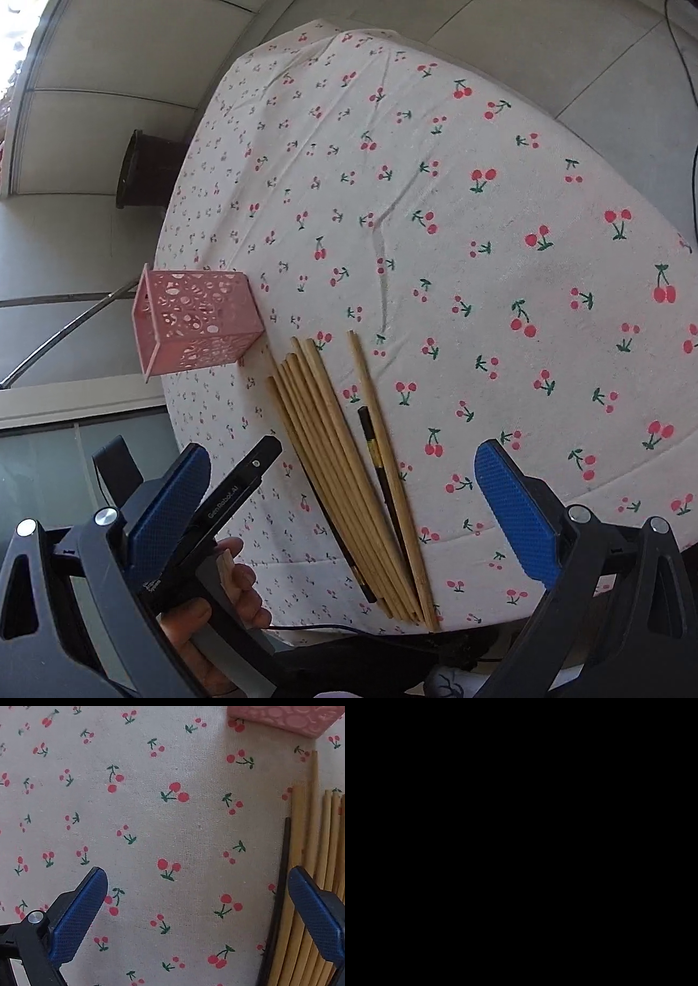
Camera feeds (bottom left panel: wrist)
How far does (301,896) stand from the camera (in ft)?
0.31

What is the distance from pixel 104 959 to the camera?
141mm

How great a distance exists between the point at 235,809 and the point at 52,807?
0.411ft

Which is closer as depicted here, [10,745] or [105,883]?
[105,883]

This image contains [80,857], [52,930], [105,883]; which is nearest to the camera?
[52,930]

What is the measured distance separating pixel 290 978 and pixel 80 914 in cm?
13.5

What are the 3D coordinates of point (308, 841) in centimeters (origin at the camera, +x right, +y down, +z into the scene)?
(8.3, 0.0, 12.4)

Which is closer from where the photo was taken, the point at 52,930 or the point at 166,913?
the point at 52,930

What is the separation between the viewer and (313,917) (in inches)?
3.24

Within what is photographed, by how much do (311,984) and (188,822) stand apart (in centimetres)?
14.6

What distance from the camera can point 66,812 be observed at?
14.5 centimetres

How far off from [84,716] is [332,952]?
0.20m

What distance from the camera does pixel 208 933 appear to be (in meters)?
0.13

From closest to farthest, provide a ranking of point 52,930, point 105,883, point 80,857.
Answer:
1. point 52,930
2. point 105,883
3. point 80,857

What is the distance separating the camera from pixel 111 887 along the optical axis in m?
0.14

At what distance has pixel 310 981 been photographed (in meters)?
0.12

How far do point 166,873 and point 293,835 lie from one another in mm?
80

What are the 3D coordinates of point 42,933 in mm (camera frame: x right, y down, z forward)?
(-48, 34, 71)

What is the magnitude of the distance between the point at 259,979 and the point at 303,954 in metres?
0.03

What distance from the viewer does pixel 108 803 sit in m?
0.14

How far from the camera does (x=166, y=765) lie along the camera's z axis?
137 millimetres

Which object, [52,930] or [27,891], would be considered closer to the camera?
[52,930]

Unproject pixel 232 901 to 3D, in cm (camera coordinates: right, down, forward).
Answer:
(3.5, 3.4, 13.2)
